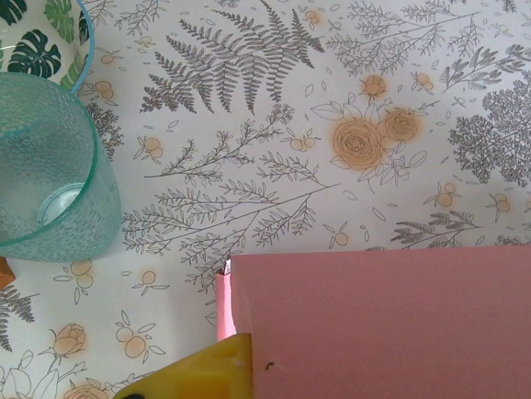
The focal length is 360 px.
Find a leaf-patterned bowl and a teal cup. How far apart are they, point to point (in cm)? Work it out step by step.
Leaf-patterned bowl: pixel (17, 38), depth ~ 24.8 cm
Teal cup: pixel (28, 165), depth ~ 20.4 cm
Gap across the image ~ 10.3 cm
Depth gap = 24.8 - 20.4 = 4.4 cm
Straight-line distance = sqrt(gap across the image**2 + depth gap**2) = sqrt(10.3**2 + 4.4**2) = 11.2 cm
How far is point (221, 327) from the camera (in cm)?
21.9
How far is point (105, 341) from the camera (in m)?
0.215
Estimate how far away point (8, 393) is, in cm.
20.2
